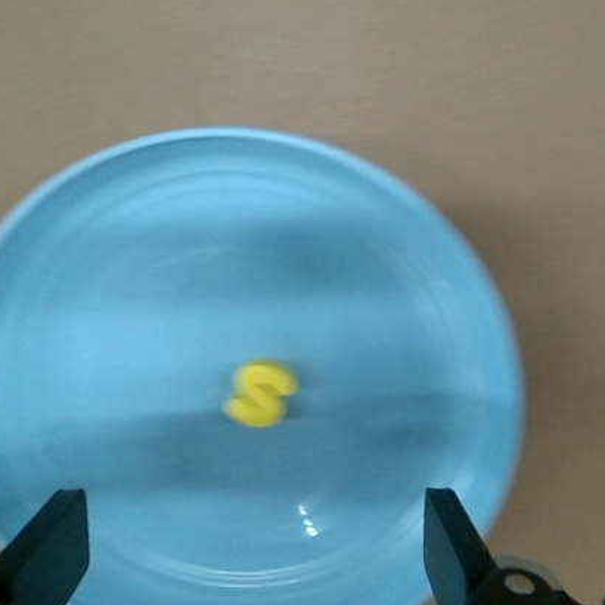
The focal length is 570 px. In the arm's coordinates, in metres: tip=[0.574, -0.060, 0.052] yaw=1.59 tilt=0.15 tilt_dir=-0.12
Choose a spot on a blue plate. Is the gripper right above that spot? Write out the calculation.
Blue plate: at (111, 309)
Where the gripper would land: (268, 425)
Offset right in the picture ~ -0.056 m
Offset up in the picture ~ 0.043 m
Picture right, in the arm's axes = (cos(yaw), sin(yaw)) = (cos(1.59), sin(1.59)) = (-0.019, 1.000)
Picture up, in the arm's axes = (-sin(yaw), cos(yaw)) = (-1.000, -0.019)
Move = offset right * picture right + offset up * picture up = -0.056 * (-0.019, 1.000) + 0.043 * (-1.000, -0.019) = (-0.042, -0.057) m
Goal = tip + move = (0.574, -0.060) + (-0.042, -0.057) = (0.532, -0.117) m
Distance to move = sqrt((-0.042)**2 + (-0.057)**2) = 0.071 m
Lined up (within 0.02 m)? 0.071 >= 0.02, so no
